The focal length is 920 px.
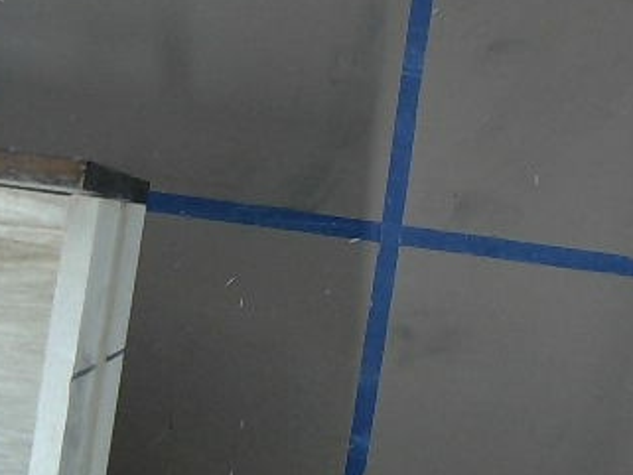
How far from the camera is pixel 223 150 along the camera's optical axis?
0.430m

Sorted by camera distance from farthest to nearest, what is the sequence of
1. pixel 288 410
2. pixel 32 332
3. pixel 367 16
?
pixel 288 410
pixel 367 16
pixel 32 332

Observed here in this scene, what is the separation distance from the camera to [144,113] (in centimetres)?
43.0

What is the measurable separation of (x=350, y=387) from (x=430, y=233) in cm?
8.3

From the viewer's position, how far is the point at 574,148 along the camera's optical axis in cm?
41.8

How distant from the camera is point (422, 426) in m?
0.440

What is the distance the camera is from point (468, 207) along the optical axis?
42.5 cm

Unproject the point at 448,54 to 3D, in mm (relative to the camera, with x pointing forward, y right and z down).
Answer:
(417, 61, -85)

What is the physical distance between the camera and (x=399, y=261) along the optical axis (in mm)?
431

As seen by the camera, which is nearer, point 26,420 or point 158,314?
point 26,420

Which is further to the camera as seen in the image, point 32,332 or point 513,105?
point 513,105

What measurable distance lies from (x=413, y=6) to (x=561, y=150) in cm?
9.6

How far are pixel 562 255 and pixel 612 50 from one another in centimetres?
9.9

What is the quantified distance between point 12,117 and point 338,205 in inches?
6.05

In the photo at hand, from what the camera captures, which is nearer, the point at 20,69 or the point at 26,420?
the point at 26,420

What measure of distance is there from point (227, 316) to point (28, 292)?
126 mm

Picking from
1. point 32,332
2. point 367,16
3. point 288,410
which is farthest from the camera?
point 288,410

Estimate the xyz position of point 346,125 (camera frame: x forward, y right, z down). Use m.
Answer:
(0.424, 0.014, -0.052)

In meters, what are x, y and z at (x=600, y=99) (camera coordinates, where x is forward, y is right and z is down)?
(0.415, 0.132, -0.064)

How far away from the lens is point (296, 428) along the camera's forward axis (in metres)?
0.445

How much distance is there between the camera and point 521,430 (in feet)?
1.436

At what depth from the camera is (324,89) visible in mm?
423

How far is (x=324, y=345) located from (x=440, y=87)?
0.134 m
